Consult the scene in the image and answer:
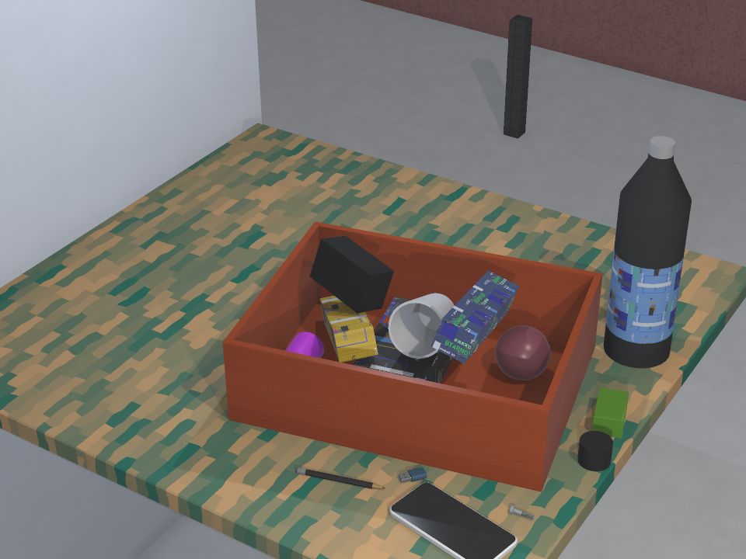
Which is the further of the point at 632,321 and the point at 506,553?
the point at 632,321

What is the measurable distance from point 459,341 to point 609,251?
20.51 inches

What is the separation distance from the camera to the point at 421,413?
1.57 metres

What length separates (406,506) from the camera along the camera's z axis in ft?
5.04

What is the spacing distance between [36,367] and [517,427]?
0.66 metres

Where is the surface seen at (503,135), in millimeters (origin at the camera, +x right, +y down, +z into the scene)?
(375, -412, 3849)

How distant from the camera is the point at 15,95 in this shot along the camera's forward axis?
184.9 centimetres

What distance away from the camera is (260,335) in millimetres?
1708

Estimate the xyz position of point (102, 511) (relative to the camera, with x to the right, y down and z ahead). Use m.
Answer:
(-0.465, 0.399, 2.317)

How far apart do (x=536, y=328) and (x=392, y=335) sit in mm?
244

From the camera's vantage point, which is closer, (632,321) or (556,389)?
(556,389)

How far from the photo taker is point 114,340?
5.990 ft

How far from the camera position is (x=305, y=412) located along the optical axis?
1631mm

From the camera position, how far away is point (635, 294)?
1.71 meters

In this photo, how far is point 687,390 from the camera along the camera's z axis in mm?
2856

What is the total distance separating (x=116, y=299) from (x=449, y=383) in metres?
0.51

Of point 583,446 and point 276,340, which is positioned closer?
point 583,446
